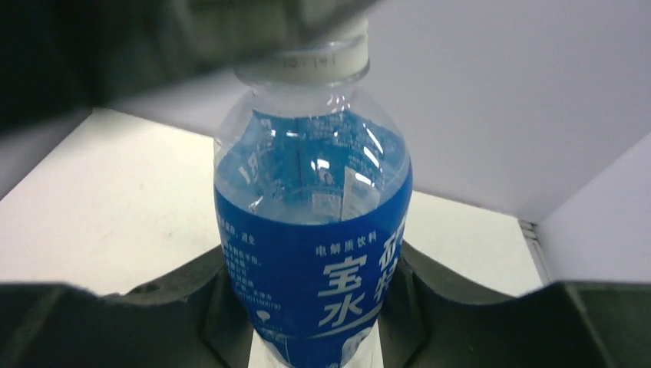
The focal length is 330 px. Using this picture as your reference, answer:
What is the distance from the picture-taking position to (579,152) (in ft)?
2.425

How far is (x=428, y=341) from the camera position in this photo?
64 millimetres

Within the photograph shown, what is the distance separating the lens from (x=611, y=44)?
57.2cm

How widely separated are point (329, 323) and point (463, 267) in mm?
734

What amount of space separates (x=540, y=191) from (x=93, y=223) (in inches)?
38.98

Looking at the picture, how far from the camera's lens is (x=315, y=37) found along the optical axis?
0.063 m

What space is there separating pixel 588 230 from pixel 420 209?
38.7 cm

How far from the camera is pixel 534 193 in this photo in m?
0.842

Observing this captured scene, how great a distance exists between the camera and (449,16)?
0.567 m

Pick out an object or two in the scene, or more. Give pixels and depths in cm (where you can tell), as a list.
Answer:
- blue-label bottle [307,231]: 7.3 cm
- clear blue-labelled plastic bottle [315,254]

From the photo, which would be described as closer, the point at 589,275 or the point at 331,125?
the point at 331,125

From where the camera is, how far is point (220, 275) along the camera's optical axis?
0.083 m

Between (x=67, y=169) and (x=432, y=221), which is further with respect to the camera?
(x=432, y=221)

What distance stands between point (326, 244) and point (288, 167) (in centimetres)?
1.9

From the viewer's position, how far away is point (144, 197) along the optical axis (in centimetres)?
64.7

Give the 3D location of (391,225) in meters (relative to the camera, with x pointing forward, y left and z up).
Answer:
(0.085, -0.018, -0.011)

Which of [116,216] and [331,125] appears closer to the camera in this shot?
[331,125]

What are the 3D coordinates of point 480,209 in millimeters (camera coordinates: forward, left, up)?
(882, -420, -70)
